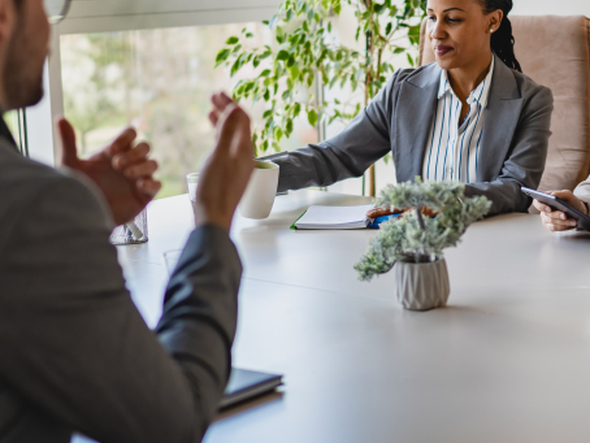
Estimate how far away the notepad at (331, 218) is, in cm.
238.5
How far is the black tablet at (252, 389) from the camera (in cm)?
135.0
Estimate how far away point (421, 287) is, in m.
1.717
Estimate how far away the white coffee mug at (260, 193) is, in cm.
241.8
